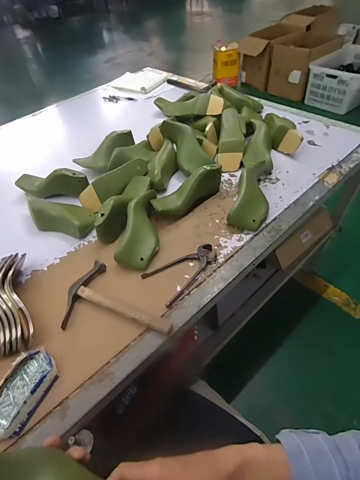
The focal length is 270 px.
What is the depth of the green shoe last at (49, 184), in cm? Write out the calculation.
Opposite edges: (15, 184), (89, 182)
Actual span ~ 21.3 cm
Apparent span = sqrt((89 - 15)**2 + (184 - 182)**2) = 74 px
Distance = focal length * actual span / apparent span = 270 * 21.3 / 74 = 77.7 cm
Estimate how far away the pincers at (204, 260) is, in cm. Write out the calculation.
Opposite edges: (141, 278), (215, 249)
Actual span ~ 17.3 cm
Apparent span = sqrt((215 - 141)**2 + (278 - 249)**2) = 79 px
Distance = focal length * actual span / apparent span = 270 * 17.3 / 79 = 59.1 cm
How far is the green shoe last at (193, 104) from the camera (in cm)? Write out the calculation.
Opposite edges: (156, 105), (224, 102)
Actual span ~ 25.2 cm
Apparent span = sqrt((224 - 156)**2 + (105 - 102)**2) = 68 px
Distance = focal length * actual span / apparent span = 270 * 25.2 / 68 = 100.1 cm
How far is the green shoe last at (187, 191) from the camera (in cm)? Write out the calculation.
Opposite edges: (155, 210), (220, 166)
Actual span ~ 20.4 cm
Apparent span = sqrt((220 - 155)**2 + (210 - 166)**2) = 78 px
Distance = focal length * actual span / apparent span = 270 * 20.4 / 78 = 70.6 cm
